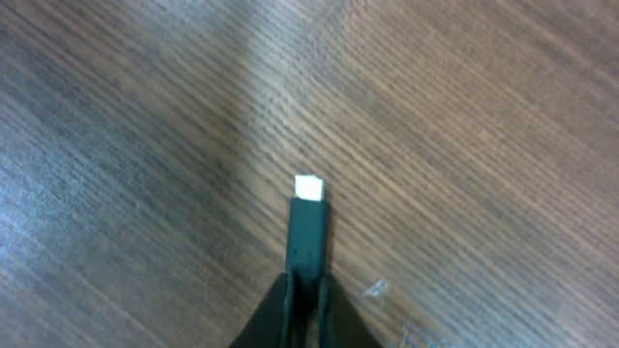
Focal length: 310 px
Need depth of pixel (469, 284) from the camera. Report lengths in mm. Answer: ~100 millimeters
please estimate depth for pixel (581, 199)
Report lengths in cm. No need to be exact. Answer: ~10 centimeters
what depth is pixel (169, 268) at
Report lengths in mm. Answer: ~100 millimeters
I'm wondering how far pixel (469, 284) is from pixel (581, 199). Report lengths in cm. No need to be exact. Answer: ~5 centimeters
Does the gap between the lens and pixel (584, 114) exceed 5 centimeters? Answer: Yes
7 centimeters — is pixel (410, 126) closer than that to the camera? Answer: No
